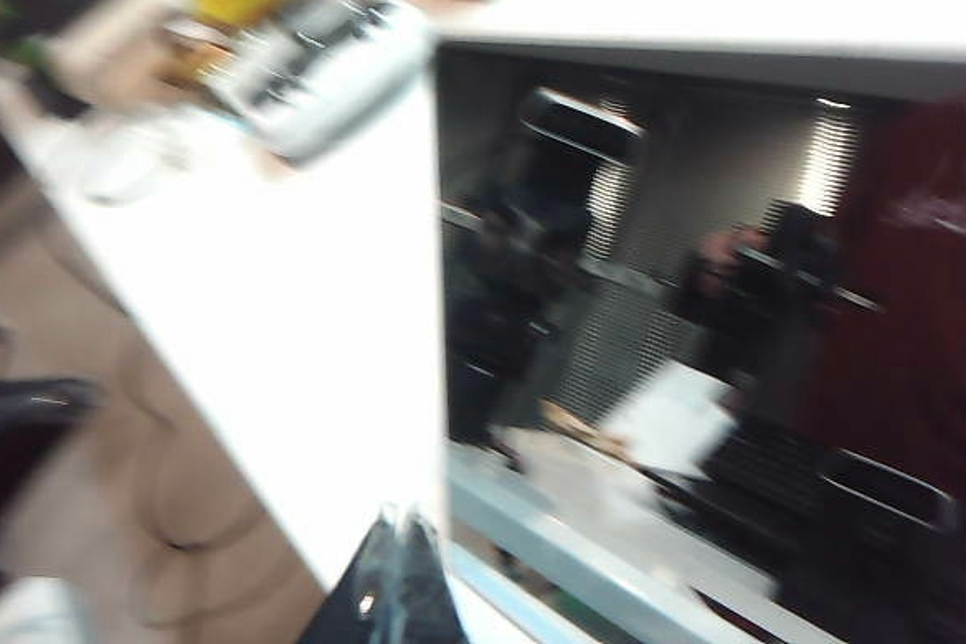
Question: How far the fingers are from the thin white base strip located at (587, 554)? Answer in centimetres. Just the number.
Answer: 23

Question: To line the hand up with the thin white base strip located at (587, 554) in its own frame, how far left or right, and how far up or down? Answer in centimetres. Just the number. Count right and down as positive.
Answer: 6, 18

